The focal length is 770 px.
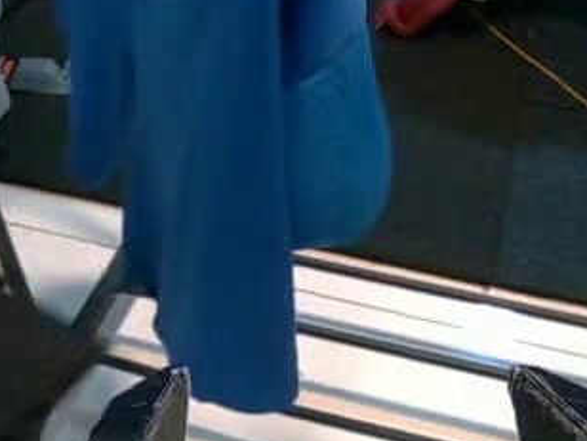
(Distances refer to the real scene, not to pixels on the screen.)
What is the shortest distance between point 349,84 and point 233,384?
0.200 meters

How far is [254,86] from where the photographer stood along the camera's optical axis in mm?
334

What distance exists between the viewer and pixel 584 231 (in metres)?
1.127

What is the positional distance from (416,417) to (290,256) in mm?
595

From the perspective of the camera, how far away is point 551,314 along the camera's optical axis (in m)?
1.003

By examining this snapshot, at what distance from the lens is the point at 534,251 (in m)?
1.100

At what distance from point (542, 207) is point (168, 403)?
1133mm

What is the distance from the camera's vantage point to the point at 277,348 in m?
0.421

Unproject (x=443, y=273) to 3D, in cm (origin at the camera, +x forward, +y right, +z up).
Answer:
(107.7, 20.8, -7.5)

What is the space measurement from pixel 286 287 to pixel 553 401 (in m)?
0.301

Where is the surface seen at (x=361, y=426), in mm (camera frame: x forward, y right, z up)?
(803, 71, -218)

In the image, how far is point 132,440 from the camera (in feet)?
0.282

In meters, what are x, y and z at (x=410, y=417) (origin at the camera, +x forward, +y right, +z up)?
(0.914, 0.141, -0.236)

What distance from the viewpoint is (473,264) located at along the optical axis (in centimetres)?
108.4

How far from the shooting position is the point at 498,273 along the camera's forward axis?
1070mm

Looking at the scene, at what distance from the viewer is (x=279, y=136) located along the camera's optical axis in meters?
0.342
